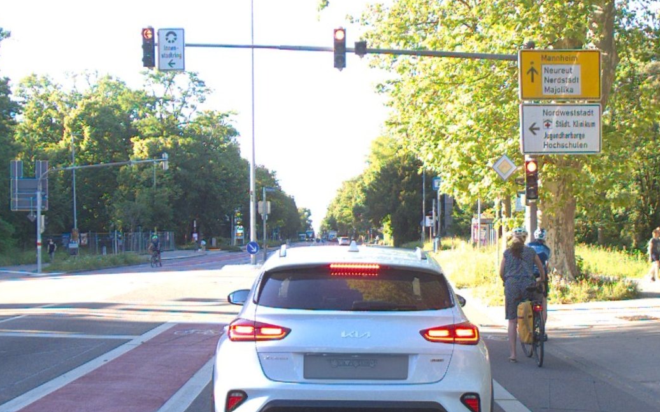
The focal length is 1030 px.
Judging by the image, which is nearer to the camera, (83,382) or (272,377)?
(272,377)

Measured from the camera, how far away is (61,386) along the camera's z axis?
10958 millimetres

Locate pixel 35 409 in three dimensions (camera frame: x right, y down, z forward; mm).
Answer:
(-2669, 1763, 9390)

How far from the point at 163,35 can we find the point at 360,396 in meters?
17.9

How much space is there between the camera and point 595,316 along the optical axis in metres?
19.7

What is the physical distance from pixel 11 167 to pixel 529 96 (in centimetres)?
5168

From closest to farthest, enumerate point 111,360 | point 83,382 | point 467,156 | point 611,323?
point 83,382 < point 111,360 < point 611,323 < point 467,156

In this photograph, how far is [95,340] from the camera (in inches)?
616

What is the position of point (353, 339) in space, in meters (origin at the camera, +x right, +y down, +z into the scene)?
(0.14, 0.75, 6.06)

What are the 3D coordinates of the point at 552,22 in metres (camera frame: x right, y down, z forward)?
(5.62, -4.41, 25.92)

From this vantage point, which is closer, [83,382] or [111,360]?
[83,382]

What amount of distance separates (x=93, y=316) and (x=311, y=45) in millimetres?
7362

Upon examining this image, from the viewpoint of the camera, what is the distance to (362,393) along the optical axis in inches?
236

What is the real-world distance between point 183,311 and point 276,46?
589 cm

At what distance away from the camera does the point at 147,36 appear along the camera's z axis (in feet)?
74.6

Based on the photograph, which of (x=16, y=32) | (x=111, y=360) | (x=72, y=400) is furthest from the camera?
(x=16, y=32)

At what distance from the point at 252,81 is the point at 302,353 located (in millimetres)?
42808

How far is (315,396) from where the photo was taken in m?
6.01

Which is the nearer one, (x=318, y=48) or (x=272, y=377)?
(x=272, y=377)

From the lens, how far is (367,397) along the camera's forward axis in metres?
6.02

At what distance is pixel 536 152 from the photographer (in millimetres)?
22132

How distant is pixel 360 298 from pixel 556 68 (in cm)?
1708

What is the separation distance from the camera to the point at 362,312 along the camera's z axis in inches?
241
